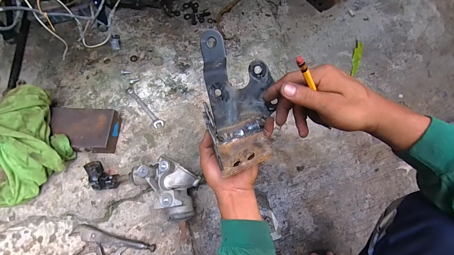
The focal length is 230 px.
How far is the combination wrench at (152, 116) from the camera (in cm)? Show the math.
Edge pixels: (126, 89), (161, 126)
Real size parallel to the image plane ≈ 14.9 cm
Size in pixels = √((161 − 126)² + (126 − 89)²) = 51 px
Depth = focal length × real size ÷ size in pixels = 230 × 14.9 ÷ 51 = 67.2 cm
